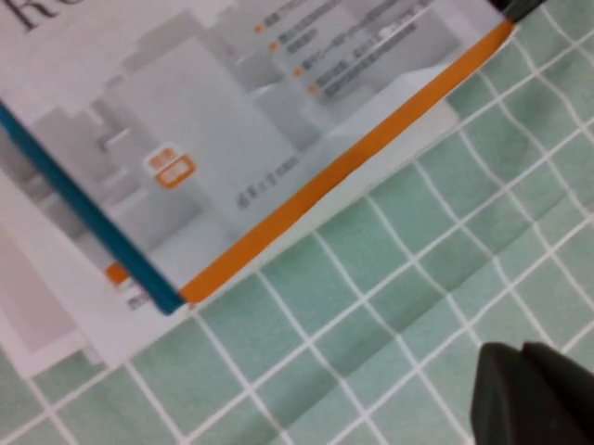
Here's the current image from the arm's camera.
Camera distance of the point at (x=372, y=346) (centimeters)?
Around 28.8 cm

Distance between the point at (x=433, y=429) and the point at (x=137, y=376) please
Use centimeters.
Around 14.7 cm

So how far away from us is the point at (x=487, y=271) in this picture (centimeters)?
Around 30.8 cm

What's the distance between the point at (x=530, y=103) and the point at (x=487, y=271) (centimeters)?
Around 11.1 cm

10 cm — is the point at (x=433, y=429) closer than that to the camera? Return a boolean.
False

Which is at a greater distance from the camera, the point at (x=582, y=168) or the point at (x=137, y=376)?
The point at (x=582, y=168)

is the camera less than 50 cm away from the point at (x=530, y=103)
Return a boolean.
True

